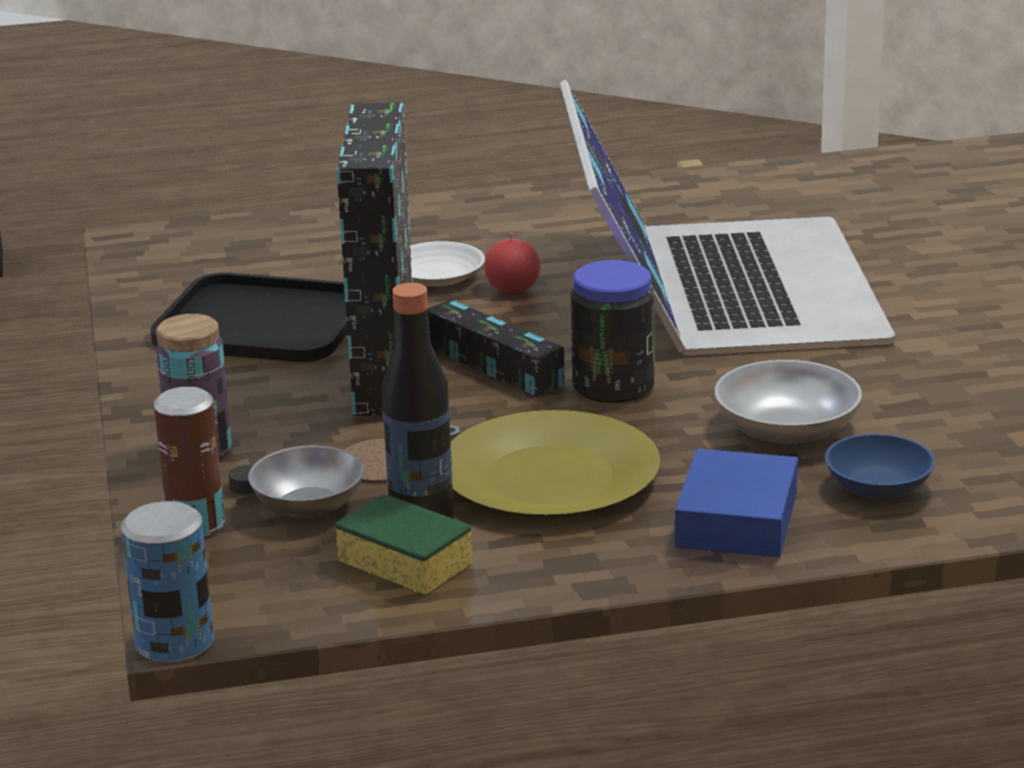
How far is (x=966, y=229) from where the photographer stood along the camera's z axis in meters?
2.68

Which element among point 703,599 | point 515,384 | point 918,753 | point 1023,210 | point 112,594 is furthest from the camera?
point 112,594

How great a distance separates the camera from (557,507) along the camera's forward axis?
2.09 meters

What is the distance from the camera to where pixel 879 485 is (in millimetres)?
2069

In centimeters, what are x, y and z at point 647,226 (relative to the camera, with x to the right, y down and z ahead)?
(16.1, -18.7, 268.8)

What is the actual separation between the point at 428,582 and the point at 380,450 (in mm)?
270

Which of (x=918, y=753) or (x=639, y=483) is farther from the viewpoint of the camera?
(x=918, y=753)

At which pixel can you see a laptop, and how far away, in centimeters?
(739,272), 255.5 centimeters

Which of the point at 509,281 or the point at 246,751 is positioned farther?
the point at 246,751

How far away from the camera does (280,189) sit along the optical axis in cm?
522.4

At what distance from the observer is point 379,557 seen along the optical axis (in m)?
1.99

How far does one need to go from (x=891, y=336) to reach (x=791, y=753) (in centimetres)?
97.9

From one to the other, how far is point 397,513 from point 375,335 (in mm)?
278

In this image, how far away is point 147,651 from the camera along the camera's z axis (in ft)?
6.19

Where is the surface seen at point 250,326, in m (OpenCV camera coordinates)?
(-0.287, -0.063, 2.486)

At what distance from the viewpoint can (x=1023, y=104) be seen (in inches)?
206.83

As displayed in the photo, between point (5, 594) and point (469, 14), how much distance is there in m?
2.65

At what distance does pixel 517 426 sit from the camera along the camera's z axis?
7.311 ft

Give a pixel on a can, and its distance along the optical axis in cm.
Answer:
(190, 453), 203.2 cm
